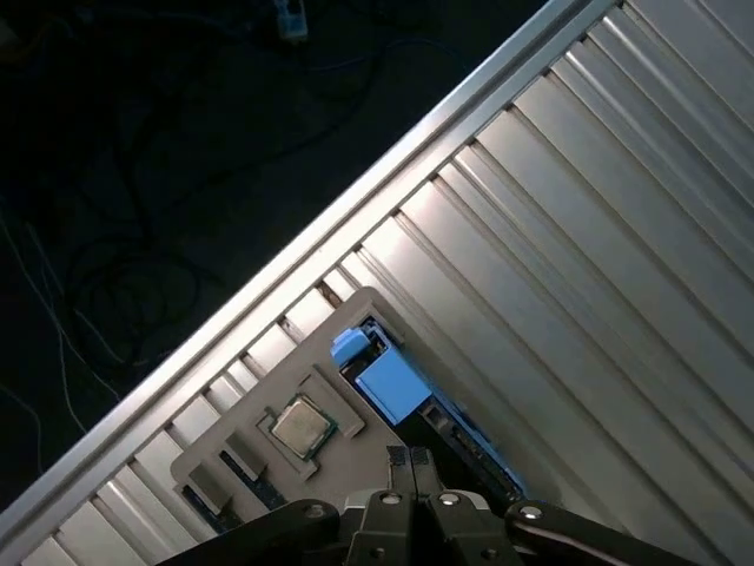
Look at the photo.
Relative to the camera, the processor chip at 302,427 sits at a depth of 0.333 metres.
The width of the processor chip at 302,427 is 0.037 metres.
